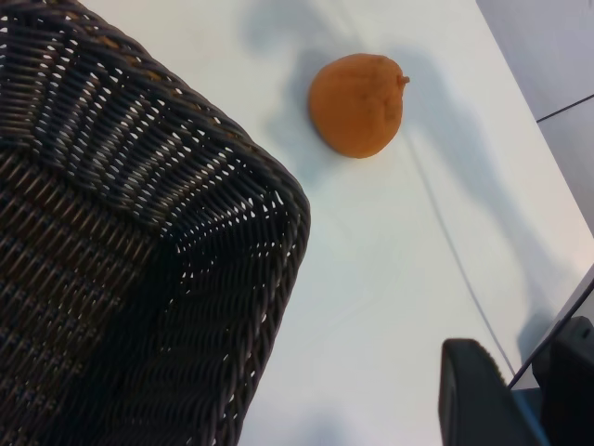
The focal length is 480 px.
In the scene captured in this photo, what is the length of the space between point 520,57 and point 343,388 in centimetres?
52.8

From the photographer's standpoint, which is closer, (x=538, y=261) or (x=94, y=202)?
(x=94, y=202)

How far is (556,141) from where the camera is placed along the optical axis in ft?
2.321

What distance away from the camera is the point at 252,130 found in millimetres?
347

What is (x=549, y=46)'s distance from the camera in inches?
24.82

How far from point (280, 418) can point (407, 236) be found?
19.4 cm

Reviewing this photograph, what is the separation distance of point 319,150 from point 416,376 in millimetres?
197

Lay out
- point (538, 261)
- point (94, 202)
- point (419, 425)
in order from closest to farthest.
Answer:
point (94, 202)
point (419, 425)
point (538, 261)

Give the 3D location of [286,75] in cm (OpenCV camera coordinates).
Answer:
(-1.3, -10.6, 37.8)

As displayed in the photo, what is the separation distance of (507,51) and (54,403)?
0.656 meters

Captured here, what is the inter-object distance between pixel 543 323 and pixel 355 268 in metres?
0.286

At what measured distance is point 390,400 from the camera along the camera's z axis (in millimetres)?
365

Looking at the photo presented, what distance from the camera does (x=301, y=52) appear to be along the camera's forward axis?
15.52 inches

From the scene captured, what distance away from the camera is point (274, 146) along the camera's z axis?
0.355m

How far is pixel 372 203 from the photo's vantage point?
0.406 m

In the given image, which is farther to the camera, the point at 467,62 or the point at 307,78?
the point at 467,62

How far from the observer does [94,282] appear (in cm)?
25.4

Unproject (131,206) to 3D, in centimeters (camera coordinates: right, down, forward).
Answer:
(-9.7, -0.2, 27.3)

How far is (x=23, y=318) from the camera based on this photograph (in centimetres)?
23.0

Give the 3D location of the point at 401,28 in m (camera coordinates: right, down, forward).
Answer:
(0.101, -0.187, 0.496)

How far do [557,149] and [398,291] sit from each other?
1.503ft

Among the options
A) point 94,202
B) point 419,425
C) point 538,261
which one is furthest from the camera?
point 538,261

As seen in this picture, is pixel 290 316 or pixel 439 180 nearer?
pixel 290 316
